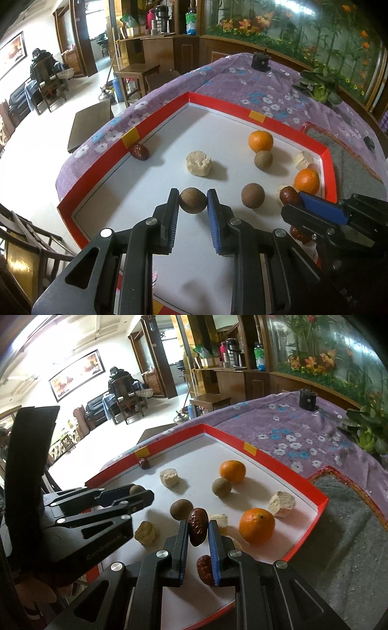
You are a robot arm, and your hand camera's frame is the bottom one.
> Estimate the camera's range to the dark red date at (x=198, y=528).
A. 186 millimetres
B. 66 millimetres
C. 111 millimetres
C. 111 millimetres
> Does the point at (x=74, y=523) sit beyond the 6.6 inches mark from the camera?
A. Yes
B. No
B. No
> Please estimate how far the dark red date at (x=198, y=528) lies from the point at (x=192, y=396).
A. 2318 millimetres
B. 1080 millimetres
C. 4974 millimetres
A. 2318 millimetres
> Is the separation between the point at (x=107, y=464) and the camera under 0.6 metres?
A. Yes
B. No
A. Yes
